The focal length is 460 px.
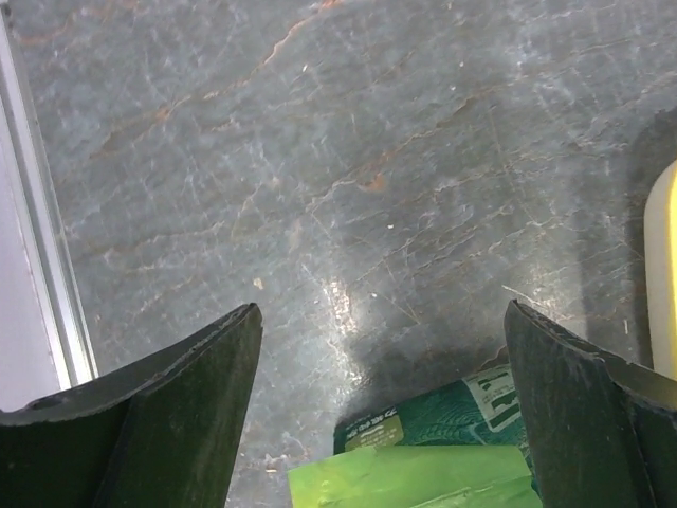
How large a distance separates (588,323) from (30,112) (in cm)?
49.4

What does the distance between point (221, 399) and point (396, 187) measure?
0.28 metres

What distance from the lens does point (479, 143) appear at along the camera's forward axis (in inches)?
14.23

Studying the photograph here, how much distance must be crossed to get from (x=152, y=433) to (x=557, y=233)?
350mm

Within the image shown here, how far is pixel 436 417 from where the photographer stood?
12.03 inches

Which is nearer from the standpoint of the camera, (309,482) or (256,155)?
(309,482)

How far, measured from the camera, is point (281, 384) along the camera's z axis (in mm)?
390

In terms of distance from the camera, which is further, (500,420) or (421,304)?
(421,304)

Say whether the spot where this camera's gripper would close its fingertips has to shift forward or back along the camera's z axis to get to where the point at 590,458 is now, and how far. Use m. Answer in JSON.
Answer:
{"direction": "back", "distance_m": 0.067}

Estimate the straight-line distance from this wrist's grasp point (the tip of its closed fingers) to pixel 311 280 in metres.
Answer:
0.24

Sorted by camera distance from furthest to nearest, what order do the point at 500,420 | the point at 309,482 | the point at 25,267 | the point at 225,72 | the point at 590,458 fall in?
the point at 25,267
the point at 225,72
the point at 500,420
the point at 309,482
the point at 590,458

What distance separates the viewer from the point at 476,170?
14.29 inches

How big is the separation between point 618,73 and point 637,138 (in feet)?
0.18

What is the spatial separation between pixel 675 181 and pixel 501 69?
0.16 meters

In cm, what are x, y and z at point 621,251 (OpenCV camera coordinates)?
(23.4, -0.2, 35.3)

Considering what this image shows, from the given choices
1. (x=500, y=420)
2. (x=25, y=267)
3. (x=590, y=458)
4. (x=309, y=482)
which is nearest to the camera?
(x=590, y=458)

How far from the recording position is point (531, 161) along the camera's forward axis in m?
0.36

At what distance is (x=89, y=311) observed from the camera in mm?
405

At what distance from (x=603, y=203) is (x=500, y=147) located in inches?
3.81

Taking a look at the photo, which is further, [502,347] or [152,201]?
[152,201]

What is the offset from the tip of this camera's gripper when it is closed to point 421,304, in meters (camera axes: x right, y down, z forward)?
(0.054, 0.023, 0.225)

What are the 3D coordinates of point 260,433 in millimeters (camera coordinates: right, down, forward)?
(-64, 152, 394)

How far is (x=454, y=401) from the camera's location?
319mm

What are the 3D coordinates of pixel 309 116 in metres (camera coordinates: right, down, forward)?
(-0.023, -0.111, 0.376)

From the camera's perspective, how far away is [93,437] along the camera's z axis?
6.9 centimetres

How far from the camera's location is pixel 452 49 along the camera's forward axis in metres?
0.36

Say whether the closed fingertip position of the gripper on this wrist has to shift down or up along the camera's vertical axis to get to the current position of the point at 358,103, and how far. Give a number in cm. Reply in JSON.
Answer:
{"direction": "up", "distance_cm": 14.1}
